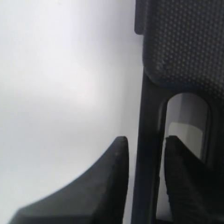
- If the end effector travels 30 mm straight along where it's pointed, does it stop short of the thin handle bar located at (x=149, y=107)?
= No
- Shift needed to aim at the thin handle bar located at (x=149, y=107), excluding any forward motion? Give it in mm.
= right: 1, then up: 26
